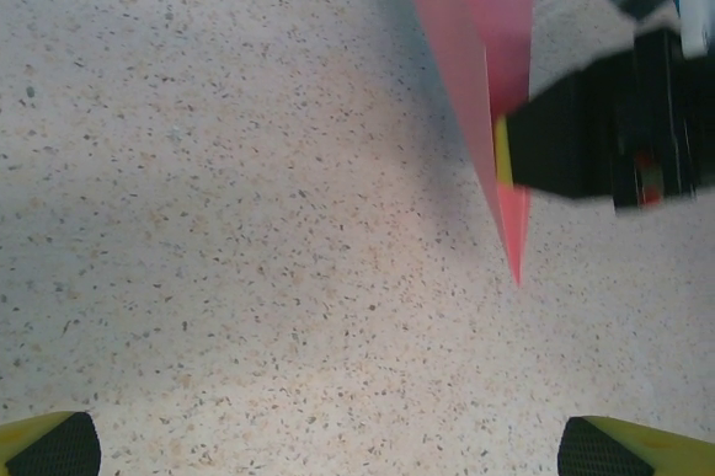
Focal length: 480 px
The gripper should point straight at the pink-red paper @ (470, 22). How far must it move in each in-plane direction? In mm, please. Roughly is fine. Answer: right: 75 and up: 72
Report the distance the pink-red paper lies ahead of the fingertips along the gripper's heading. In mm, please. Roughly is fine. Answer: 221
